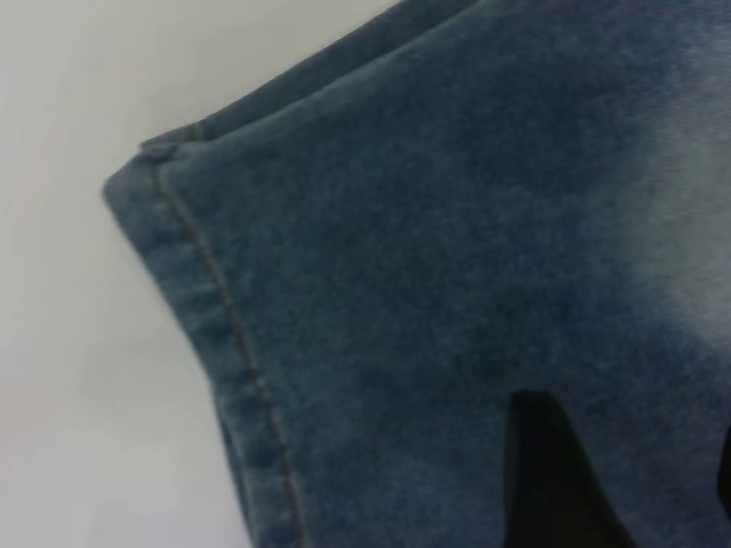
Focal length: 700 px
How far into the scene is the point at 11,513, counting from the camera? roughly 22.1 cm
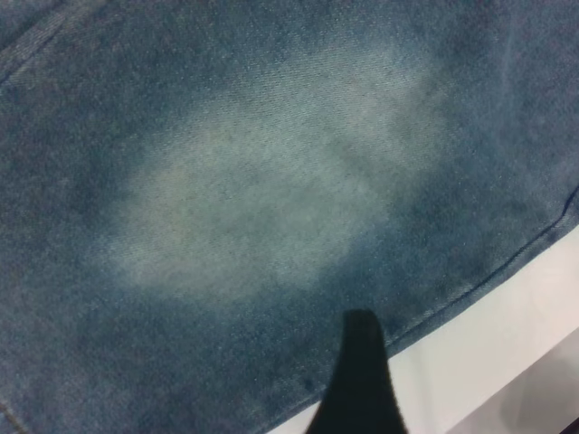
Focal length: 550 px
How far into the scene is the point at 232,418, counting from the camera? roughly 23.4 cm
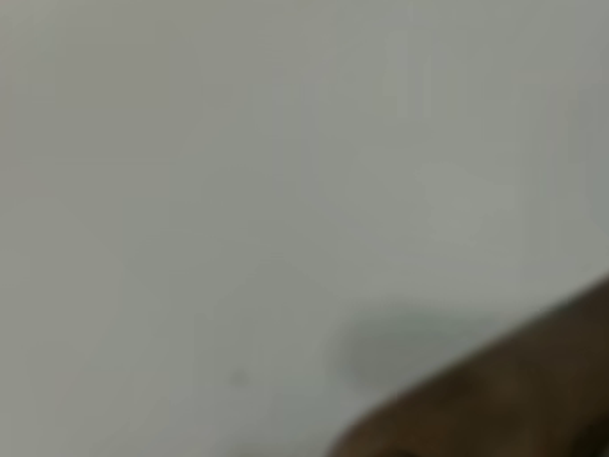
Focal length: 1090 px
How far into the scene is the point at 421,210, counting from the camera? roughly 40.9 cm
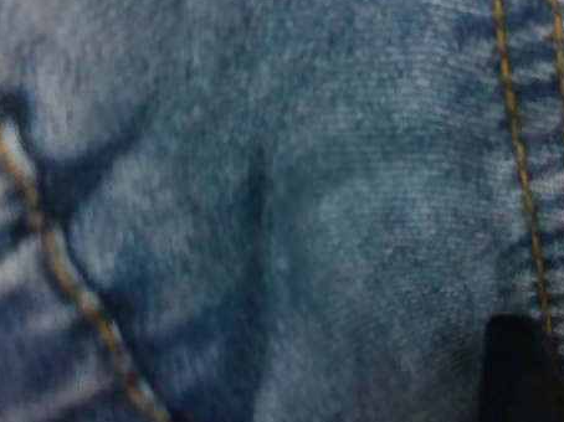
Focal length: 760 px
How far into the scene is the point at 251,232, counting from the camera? roughly 10.9 cm
